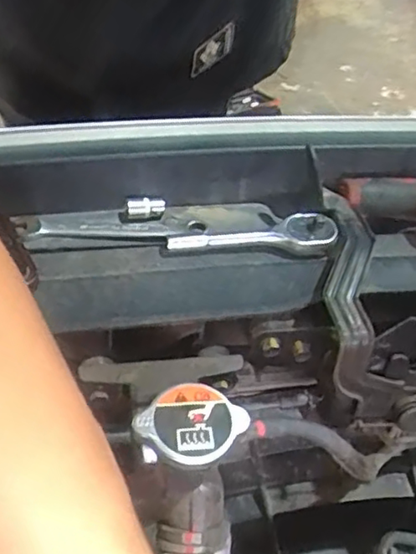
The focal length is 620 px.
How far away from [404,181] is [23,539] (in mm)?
328

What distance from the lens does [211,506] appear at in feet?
1.14

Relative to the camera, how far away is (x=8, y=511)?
0.22m

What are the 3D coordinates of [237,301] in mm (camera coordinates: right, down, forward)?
(17, 15, 367)

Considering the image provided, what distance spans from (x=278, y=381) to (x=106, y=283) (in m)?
0.15

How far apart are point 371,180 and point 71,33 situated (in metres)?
0.42

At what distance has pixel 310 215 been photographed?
1.307 ft

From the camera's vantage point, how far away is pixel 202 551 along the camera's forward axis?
337 millimetres

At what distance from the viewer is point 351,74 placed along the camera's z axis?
6.978 feet

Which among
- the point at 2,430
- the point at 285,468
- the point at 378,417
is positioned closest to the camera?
the point at 2,430

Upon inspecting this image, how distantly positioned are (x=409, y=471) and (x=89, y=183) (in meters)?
0.30

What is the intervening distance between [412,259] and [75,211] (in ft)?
0.73

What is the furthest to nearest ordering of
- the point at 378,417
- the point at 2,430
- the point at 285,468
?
the point at 285,468
the point at 378,417
the point at 2,430

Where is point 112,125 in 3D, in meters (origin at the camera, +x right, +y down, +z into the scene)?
(-0.061, -0.097, 0.401)

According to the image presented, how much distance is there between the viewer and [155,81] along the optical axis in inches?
27.23

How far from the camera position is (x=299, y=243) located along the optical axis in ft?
1.29

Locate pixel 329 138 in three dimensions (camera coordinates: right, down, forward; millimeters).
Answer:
(82, -94, 427)

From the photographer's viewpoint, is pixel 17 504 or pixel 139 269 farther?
pixel 139 269

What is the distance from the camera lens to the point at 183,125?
41.2cm

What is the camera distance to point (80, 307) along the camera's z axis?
351mm

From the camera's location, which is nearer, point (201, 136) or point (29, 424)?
point (29, 424)

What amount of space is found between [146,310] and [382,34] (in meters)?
2.31
